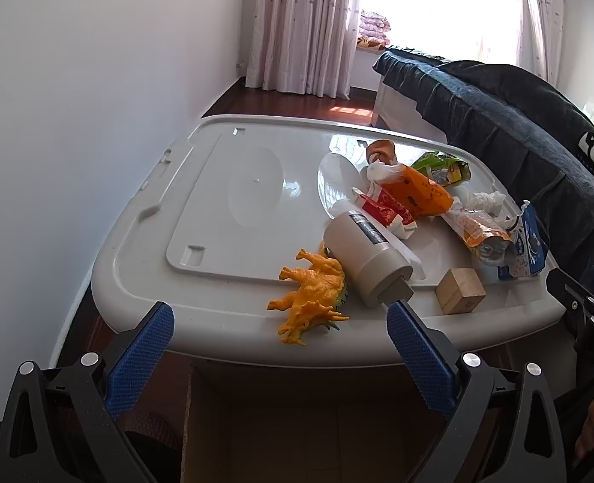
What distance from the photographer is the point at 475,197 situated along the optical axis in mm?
341

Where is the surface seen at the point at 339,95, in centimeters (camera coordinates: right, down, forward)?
(35.7, -117.1, 188.8)

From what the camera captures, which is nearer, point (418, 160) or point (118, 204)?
point (418, 160)

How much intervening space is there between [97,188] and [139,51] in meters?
0.42

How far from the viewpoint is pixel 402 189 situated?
295mm

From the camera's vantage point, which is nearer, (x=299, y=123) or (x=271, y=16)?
(x=299, y=123)

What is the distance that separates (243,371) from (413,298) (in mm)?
178

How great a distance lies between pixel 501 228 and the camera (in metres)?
0.23

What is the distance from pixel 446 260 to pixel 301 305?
7.98 inches

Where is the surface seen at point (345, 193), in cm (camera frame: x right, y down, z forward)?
(6.4, -6.4, 34.3)

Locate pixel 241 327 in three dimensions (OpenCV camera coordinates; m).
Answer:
(-0.042, 0.066, 0.192)

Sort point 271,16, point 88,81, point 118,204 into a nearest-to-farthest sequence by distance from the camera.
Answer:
point 88,81
point 118,204
point 271,16

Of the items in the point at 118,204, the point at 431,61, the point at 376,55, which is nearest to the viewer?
the point at 118,204

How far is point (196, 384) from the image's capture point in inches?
8.36

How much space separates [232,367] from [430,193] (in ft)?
0.95

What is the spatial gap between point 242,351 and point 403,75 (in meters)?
1.19

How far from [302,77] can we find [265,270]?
195.1 cm

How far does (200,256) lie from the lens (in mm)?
241

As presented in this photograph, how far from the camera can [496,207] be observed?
1.134ft

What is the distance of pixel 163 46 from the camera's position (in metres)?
0.61

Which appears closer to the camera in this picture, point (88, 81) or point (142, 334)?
point (142, 334)

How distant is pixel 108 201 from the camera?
0.54 m

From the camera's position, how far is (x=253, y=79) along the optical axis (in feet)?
5.74
